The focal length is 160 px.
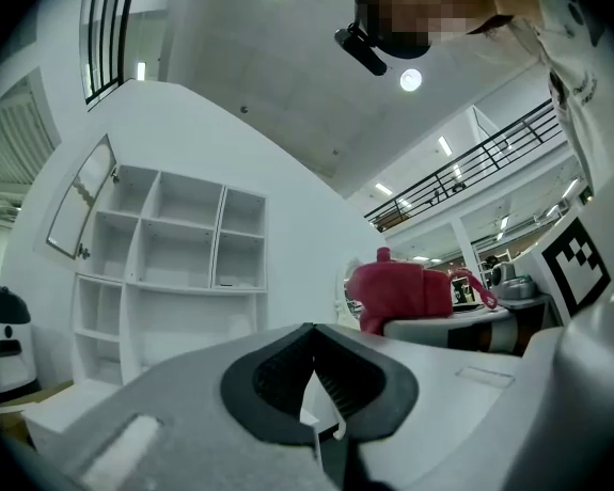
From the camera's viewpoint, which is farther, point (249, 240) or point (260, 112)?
point (260, 112)

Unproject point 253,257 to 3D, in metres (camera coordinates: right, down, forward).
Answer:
(-0.368, 0.084, 1.081)

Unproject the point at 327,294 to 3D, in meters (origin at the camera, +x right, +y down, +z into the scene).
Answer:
(0.170, 0.410, 1.315)

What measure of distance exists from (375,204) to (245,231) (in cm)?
617.4

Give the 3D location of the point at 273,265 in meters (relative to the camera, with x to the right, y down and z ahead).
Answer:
(-0.240, 0.143, 1.149)

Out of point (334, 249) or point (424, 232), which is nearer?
point (334, 249)

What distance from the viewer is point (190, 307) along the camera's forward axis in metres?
0.772

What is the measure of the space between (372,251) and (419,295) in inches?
76.63

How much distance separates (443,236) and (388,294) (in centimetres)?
516.6

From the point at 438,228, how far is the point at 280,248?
3.729 metres

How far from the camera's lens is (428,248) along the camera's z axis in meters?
4.500

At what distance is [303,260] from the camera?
1308 mm

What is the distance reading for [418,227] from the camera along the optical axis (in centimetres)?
335.5

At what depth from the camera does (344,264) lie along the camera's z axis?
1.496m

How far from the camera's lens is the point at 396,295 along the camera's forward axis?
0.121 m

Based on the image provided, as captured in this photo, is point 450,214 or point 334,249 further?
point 450,214

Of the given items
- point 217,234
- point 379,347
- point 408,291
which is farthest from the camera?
point 217,234

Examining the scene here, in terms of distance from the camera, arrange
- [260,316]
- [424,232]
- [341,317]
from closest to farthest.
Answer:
[260,316], [341,317], [424,232]

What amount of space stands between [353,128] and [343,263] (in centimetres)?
441.2

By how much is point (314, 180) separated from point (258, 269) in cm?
131.8

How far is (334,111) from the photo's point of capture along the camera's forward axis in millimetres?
3540

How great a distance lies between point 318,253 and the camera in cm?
142.7

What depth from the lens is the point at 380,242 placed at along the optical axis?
212.3 centimetres
